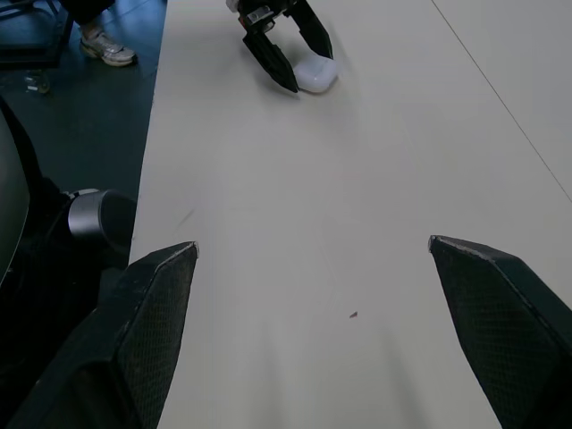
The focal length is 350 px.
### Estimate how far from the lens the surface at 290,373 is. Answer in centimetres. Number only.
22

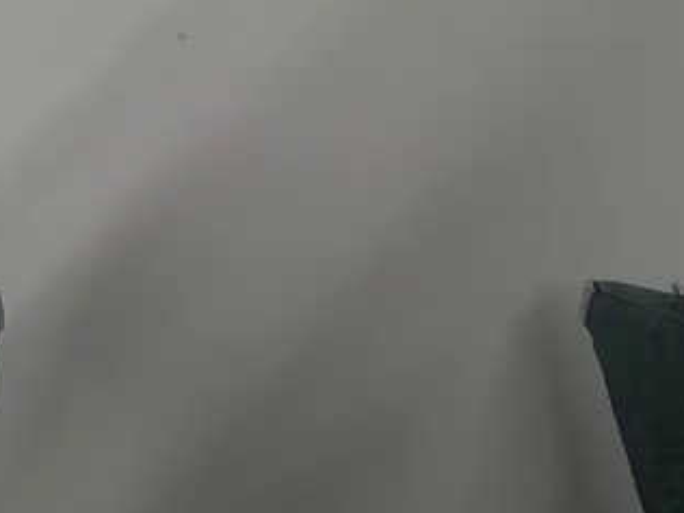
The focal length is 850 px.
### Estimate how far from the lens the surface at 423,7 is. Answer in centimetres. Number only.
12

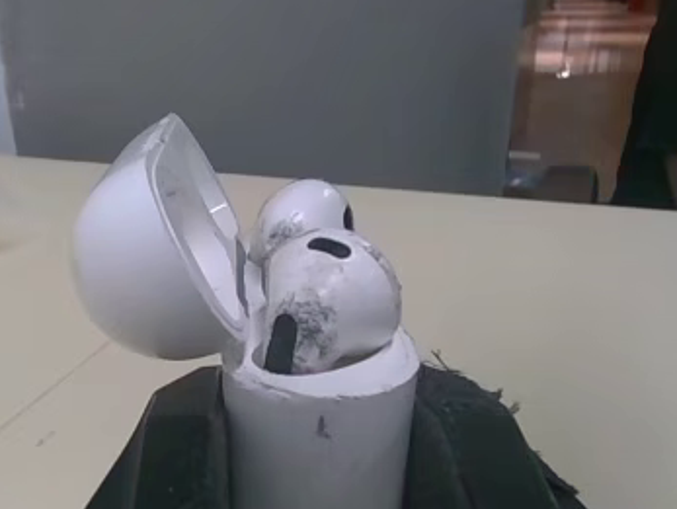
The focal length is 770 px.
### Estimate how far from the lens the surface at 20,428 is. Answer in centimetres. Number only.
30

